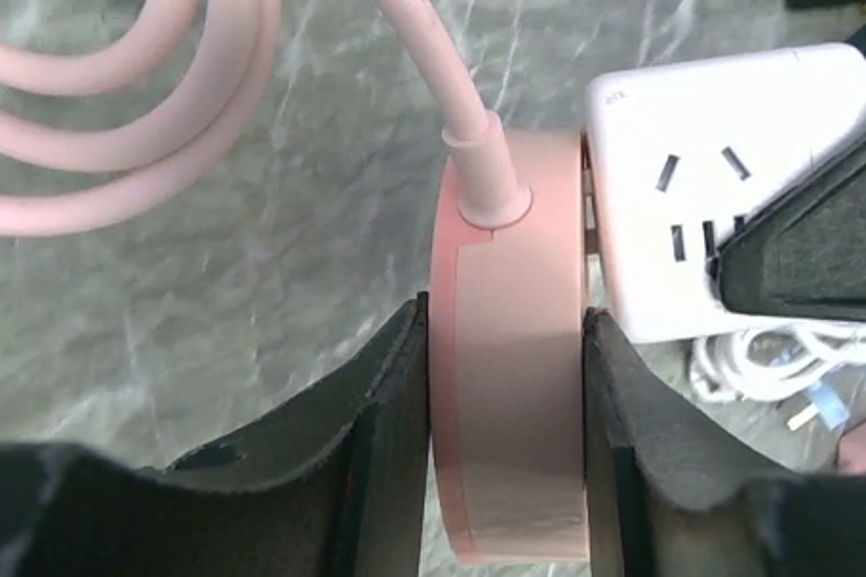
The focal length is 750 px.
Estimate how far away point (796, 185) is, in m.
0.14
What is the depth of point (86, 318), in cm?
21.2
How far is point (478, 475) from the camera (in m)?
0.14
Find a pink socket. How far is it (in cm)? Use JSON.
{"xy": [509, 402], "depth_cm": 13.2}
